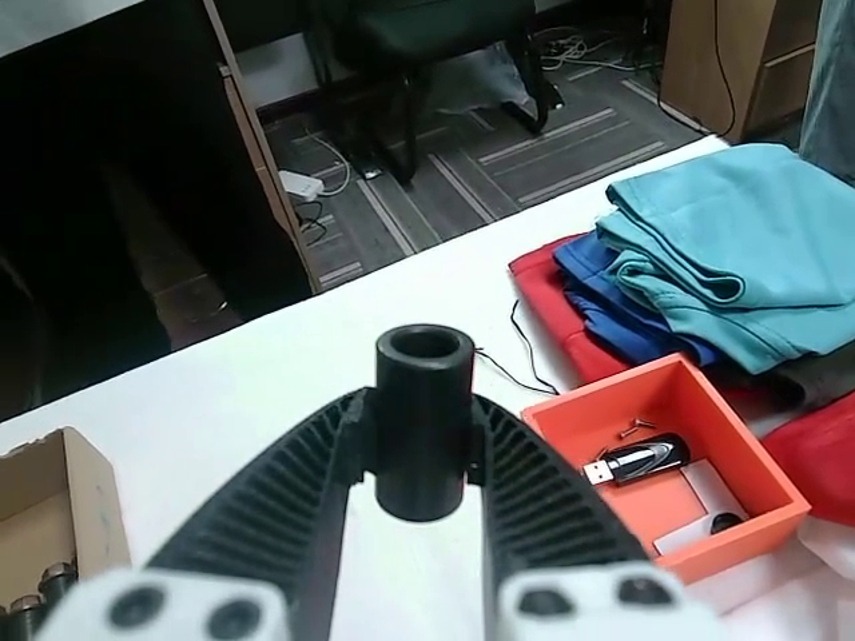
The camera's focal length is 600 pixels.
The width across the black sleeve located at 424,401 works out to 2.0 cm.
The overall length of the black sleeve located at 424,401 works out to 4.4 cm.
